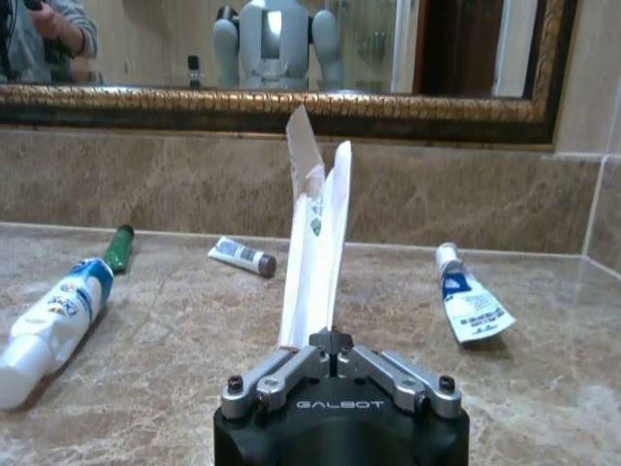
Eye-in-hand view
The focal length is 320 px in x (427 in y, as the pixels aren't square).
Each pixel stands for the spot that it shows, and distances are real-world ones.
Prompt: For the log: distance between pixel column 558, row 390 and pixel column 539, row 419?
Response: 4.3 cm

Prompt: Report the depth value at pixel column 589, row 213.
Response: 49.7 cm

Prompt: Give me the range from the camera to pixel column 539, row 419.
Response: 22.8 cm

Prompt: What's the range from the camera to pixel column 282, row 71?
Response: 49.5 cm

